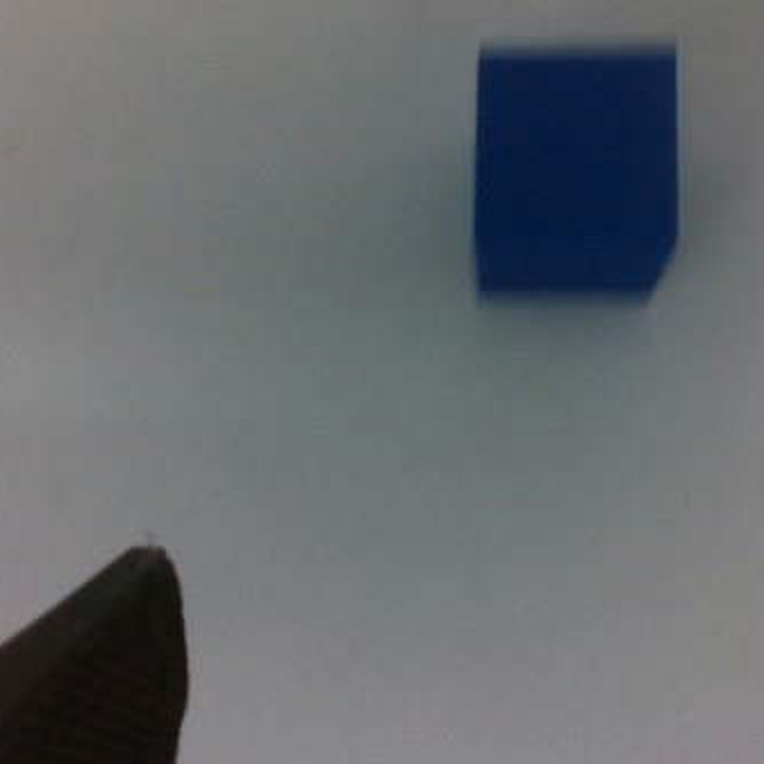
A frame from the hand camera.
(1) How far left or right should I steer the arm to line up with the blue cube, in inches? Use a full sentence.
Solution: Centering the tool tip on the blue cube calls for a sideways translation of 1.1 inches right.
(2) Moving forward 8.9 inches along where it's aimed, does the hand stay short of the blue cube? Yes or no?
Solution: No.
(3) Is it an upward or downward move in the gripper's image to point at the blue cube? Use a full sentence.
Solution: In the wrist camera image, pointing straight at the blue cube requires the gripper to move up.
